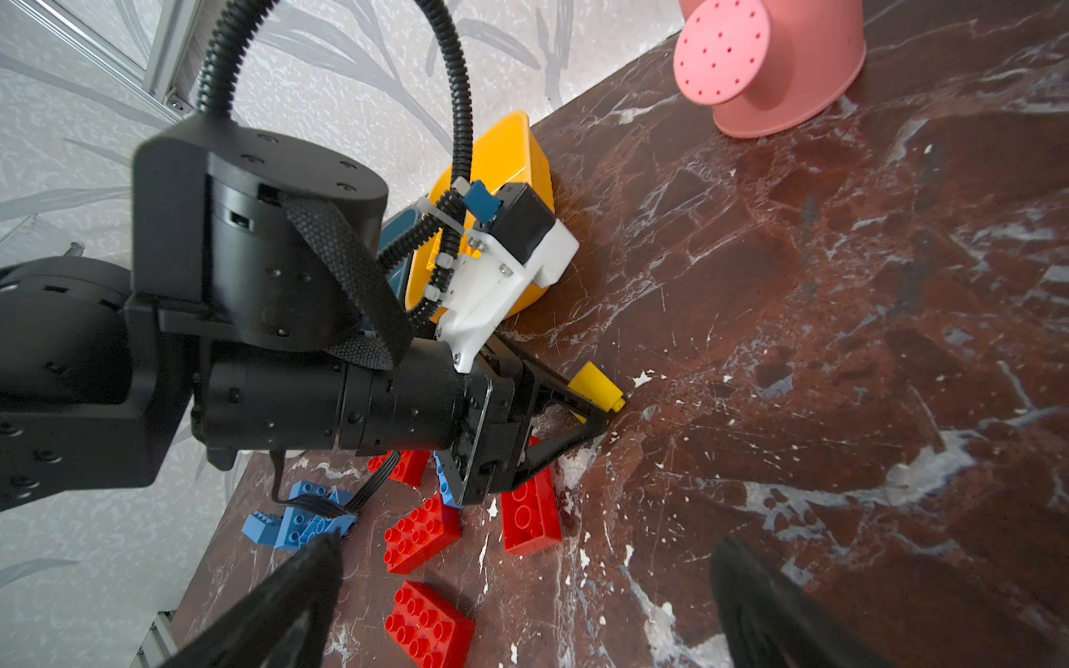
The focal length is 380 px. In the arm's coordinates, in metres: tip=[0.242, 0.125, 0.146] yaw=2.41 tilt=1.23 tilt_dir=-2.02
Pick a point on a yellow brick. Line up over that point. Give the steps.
Yellow brick: at (593, 382)
Going straight down, the gripper lands at: (696, 598)
Error right in the image ~ -0.030 m
Error up in the image ~ 0.118 m
Image right, in the arm's axes = (cos(yaw), sin(yaw)) = (cos(2.41), sin(2.41)) = (-0.744, 0.668)
Image up, in the arm's axes = (-sin(yaw), cos(yaw)) = (-0.668, -0.744)
Move = error right * image right + error up * image up = -0.030 * (-0.744, 0.668) + 0.118 * (-0.668, -0.744) = (-0.057, -0.108) m
New position = tip + move = (0.242, 0.125) + (-0.057, -0.108) = (0.185, 0.017) m
Length of the move = sqrt((-0.057)**2 + (-0.108)**2) = 0.122 m
Already lined up (within 0.02 m)? 0.122 >= 0.02, so no
